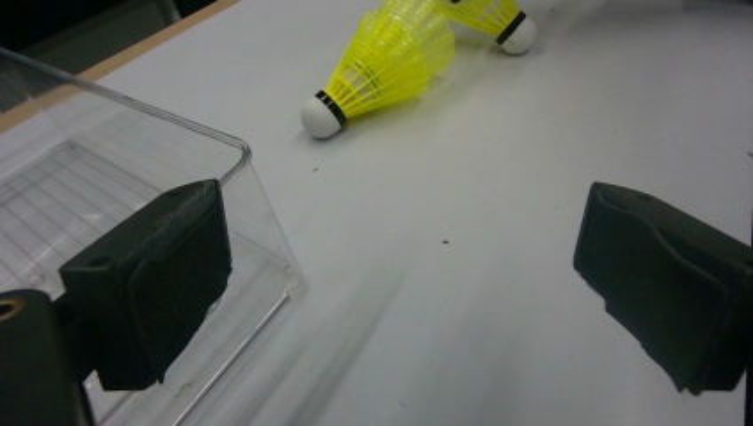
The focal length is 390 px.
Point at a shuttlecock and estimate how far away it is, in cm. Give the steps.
Location: (400, 48)
Opposite edges: (349, 46), (404, 98)
Size in the image = √((404 − 349)² + (98 − 46)²) = 76 px
Physical size ≈ 5.0 cm
Distance = focal length × physical size / size in the image = 390 × 5.0 / 76 = 25.7 cm
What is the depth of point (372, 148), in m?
0.247
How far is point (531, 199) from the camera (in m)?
0.200
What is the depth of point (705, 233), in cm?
6.6
